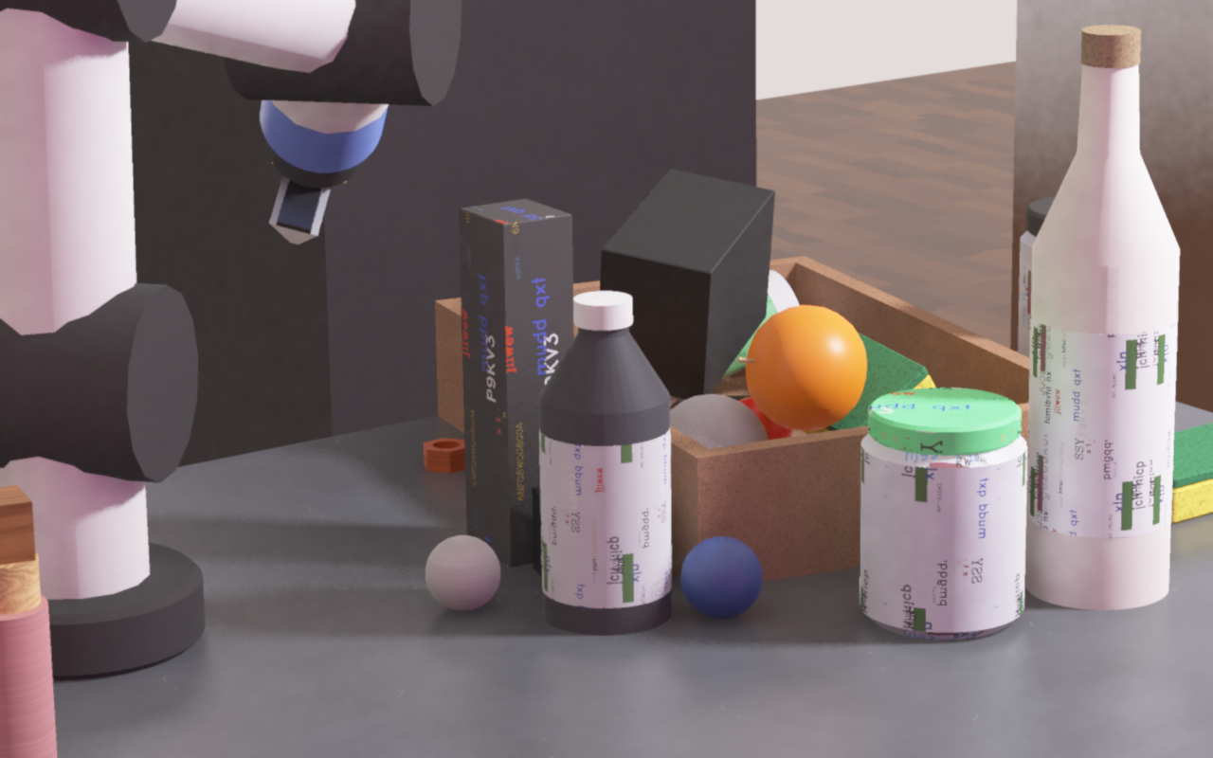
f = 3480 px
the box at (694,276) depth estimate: 2.0 m.
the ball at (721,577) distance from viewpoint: 1.8 m.
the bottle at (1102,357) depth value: 1.8 m.
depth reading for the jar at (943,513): 1.8 m.
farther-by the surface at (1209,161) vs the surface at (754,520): 2.0 m.
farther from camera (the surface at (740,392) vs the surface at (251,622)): The surface at (740,392).
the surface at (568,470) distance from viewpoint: 1.8 m.
